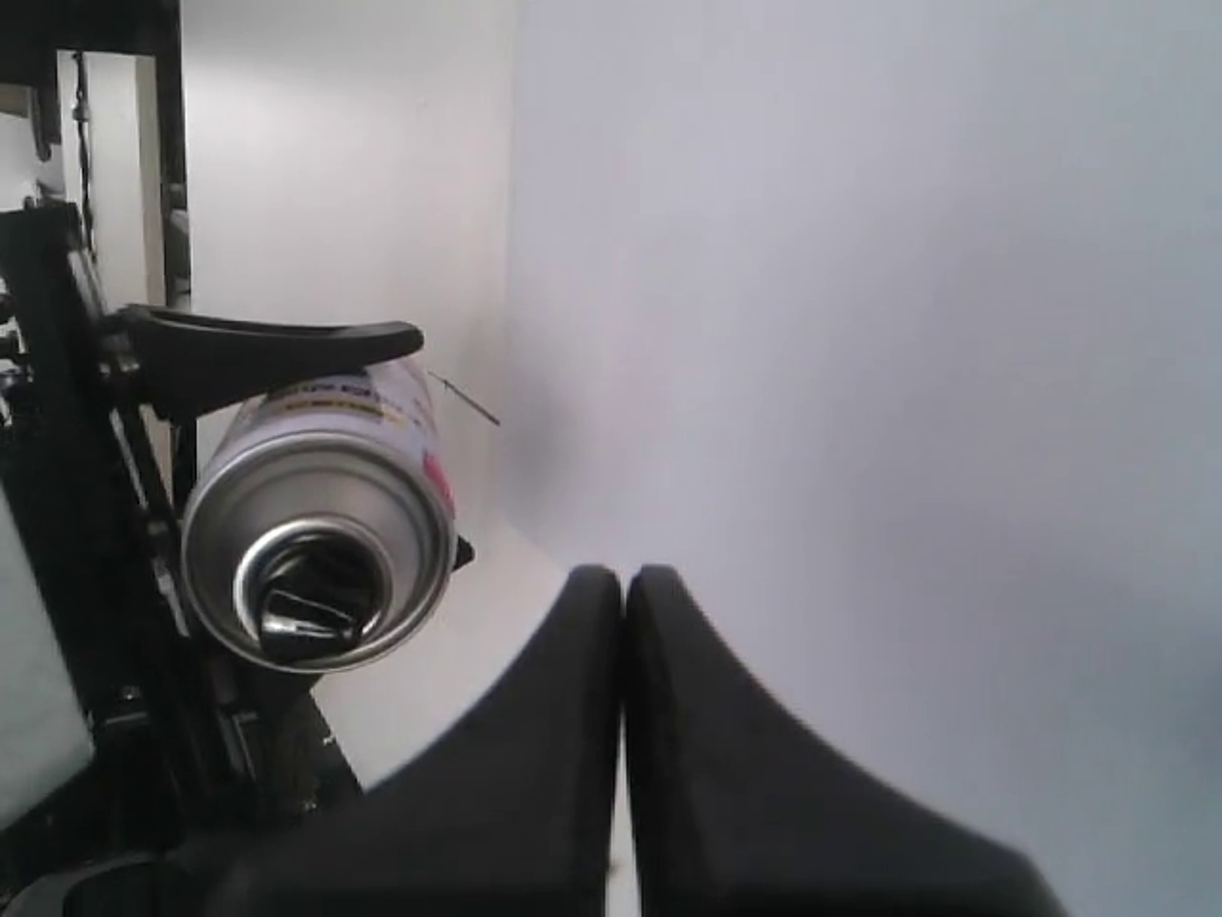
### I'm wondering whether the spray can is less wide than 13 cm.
Yes.

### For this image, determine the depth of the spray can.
Roughly 20.1 cm.

